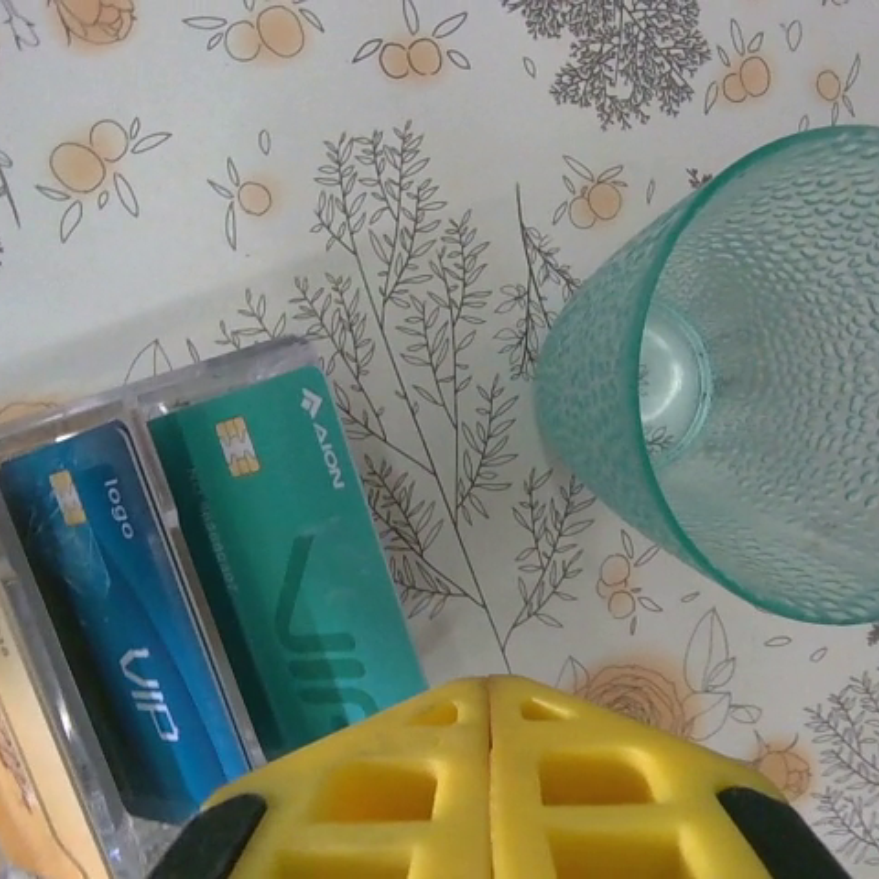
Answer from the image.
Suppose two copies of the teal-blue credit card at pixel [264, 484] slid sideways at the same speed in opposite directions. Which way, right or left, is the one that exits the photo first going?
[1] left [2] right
1

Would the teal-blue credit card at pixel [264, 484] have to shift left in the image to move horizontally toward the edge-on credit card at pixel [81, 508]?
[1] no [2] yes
2

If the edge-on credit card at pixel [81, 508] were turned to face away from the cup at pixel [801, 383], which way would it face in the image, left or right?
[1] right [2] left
2

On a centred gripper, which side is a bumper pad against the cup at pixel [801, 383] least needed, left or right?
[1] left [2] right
1

